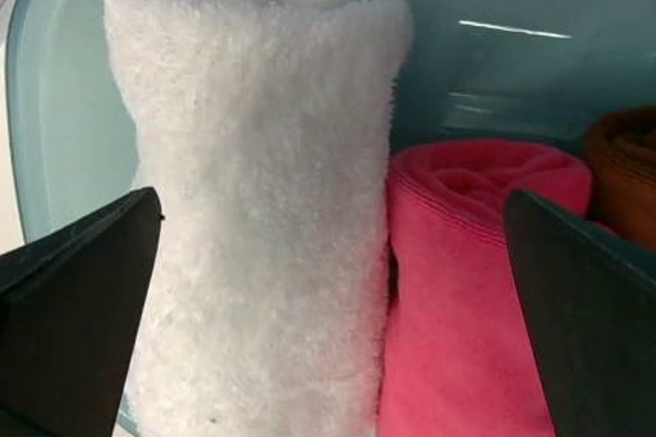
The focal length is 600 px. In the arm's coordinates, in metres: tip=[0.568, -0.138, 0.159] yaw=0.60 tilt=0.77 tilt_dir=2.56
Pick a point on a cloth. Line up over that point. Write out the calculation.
Cloth: pixel (464, 421)
Spot straight below the gripper: (438, 122)
Error right in the picture ≈ 0.027 m
Error up in the picture ≈ -0.099 m
Picture right, in the arm's axes = (cos(yaw), sin(yaw)) = (cos(0.60), sin(0.60)) = (0.825, 0.565)
Picture up, in the arm's axes = (-sin(yaw), cos(yaw)) = (-0.565, 0.825)
Move = error right × picture right + error up × picture up = 0.027 × (0.825, 0.565) + (-0.099) × (-0.565, 0.825) = (0.078, -0.066) m
Target = tip + move = (0.568, -0.138) + (0.078, -0.066) = (0.646, -0.204) m
Distance to move = √(0.078² + (-0.066)²) = 0.102 m
Lined up already (within 0.02 m)? 0.102 ≥ 0.02, so no
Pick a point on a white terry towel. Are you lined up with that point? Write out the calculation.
White terry towel: pixel (254, 70)
Spot straight below the gripper: (438, 122)
Error right in the picture ≈ -0.028 m
Error up in the picture ≈ 0.031 m
Picture right, in the arm's axes = (cos(yaw), sin(yaw)) = (cos(0.60), sin(0.60)) = (0.825, 0.565)
Picture up, in the arm's axes = (-sin(yaw), cos(yaw)) = (-0.565, 0.825)
Move = error right × picture right + error up × picture up = -0.028 × (0.825, 0.565) + 0.031 × (-0.565, 0.825) = (-0.041, 0.010) m
Target = tip + move = (0.568, -0.138) + (-0.041, 0.010) = (0.527, -0.128) m
Distance to move = √((-0.041)² + 0.010²) = 0.042 m
Lined up (within 0.02 m)? 0.042 ≥ 0.02, so no
